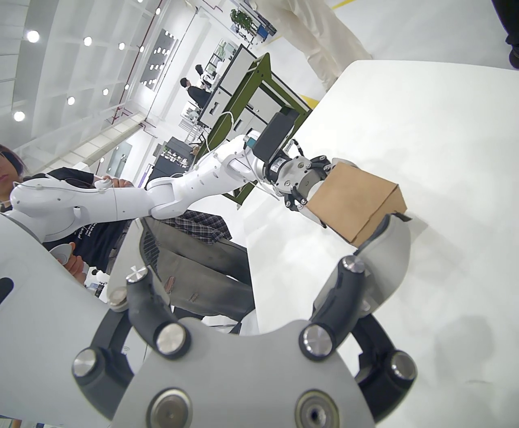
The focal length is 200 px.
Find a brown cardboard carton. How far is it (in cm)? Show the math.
Pixel: (354, 200)
Edge pixels: (336, 231), (379, 177)
Size in the image = √((379 - 336)² + (231 - 177)²) = 69 px
Real size ≈ 8.4 cm
Depth = focal length · real size / size in the image = 200 · 8.4 / 69 = 24.3 cm
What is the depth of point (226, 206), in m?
2.482
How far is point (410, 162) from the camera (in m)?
0.296
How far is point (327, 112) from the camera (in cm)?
54.7
